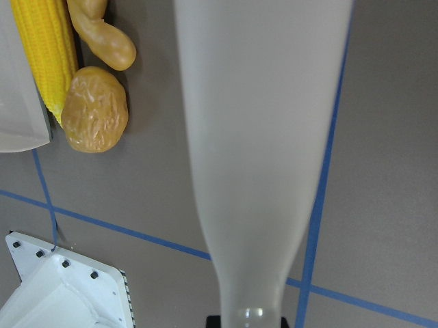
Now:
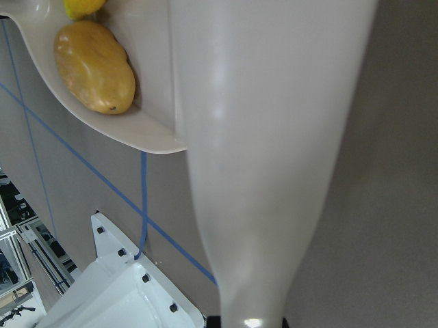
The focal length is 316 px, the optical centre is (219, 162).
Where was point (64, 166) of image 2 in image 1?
out of view
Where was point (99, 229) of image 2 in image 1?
[15, 244]
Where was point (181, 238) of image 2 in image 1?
[82, 207]
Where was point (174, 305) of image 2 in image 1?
[94, 272]
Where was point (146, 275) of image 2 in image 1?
[66, 261]
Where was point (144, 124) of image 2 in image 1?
[25, 118]
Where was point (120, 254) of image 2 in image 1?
[39, 255]
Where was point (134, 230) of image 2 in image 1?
[46, 228]
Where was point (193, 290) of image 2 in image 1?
[105, 250]
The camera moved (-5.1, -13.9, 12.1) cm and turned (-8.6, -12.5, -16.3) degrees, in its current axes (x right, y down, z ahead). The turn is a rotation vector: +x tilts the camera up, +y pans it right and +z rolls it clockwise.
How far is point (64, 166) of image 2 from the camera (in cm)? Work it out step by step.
In image 1: out of view, so can't triangulate
Depth by eye ≈ 57.5 cm
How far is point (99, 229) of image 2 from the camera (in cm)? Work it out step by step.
In image 1: (15, 244)
Lens distortion: small
Without the rotation = (15, 244) rotated by (8.6, 12.5, 16.3) degrees = (97, 146)
Disparity in y = 146 − 229 = -83 px
Pixels from centre = 146 − 162 = -16 px
Depth = (focal length × move down − pixels from centre × move ahead) / disparity = (316 × (-13.9) − (-16) × 12.1) / (-83) = (-4392.4 − (-193.6)) / (-83) = -4198.8 / (-83) = 50.6 cm
